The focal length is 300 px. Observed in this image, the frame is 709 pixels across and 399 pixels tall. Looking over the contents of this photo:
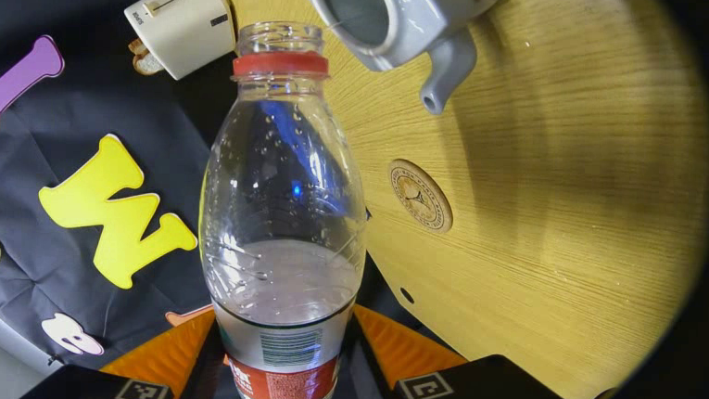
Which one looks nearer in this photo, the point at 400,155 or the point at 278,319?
the point at 278,319

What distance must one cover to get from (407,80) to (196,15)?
12.78 inches

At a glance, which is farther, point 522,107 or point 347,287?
point 522,107

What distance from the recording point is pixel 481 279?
11.91 inches

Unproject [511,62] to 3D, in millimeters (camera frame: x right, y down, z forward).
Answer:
(86, -76, 122)

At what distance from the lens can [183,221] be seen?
1.898 feet

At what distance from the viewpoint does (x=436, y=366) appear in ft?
0.287

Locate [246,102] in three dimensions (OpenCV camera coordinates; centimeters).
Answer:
(-3.4, -3.6, 8.6)

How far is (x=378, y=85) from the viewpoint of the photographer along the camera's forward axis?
0.778 ft

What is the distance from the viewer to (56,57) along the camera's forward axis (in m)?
0.350

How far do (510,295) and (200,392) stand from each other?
0.950 feet

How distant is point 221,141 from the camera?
0.088m

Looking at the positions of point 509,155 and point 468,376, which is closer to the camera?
point 468,376

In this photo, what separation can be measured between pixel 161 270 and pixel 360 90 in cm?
64.4

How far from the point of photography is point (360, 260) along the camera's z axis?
11.0 centimetres

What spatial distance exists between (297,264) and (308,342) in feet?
0.133

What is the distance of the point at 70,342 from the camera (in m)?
0.500
